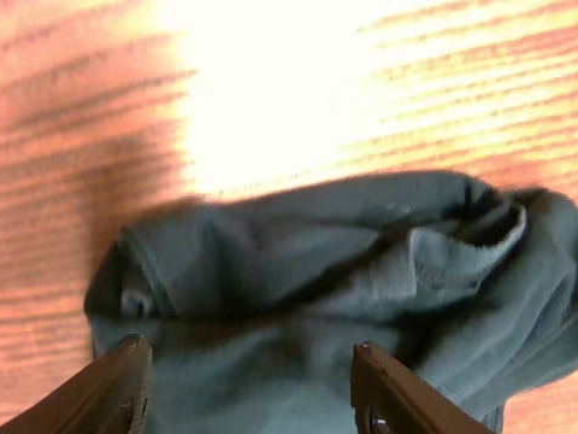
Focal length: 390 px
distance camera the point at (547, 288)
Roughly is fine. Answer in a sentence. The camera is 176 mm from the point at (547, 288).
At what distance from the camera does the point at (235, 57) appear? Roughly is fine. Answer in a sentence. Its depth is about 158 mm.
What distance separates the point at (169, 230) from the camera? Roughly is fine. Tell me briefly. Roughly 152 mm from the viewpoint.
Depth comparison between the point at (459, 66) and the point at (60, 346): which is farther? Tell me briefly. the point at (459, 66)
How far is the point at (544, 338) from me, looking through this camera? Roughly is fine. Tell me briefly. Around 184 mm.
Next, the distance between the point at (459, 66) and the point at (235, 57). Roughly is fine. Tell me briefly. Roughly 105 mm.
dist the point at (169, 230) to the point at (384, 129)? Roughly is fine. Tell me briefly. Roughly 107 mm in a straight line.
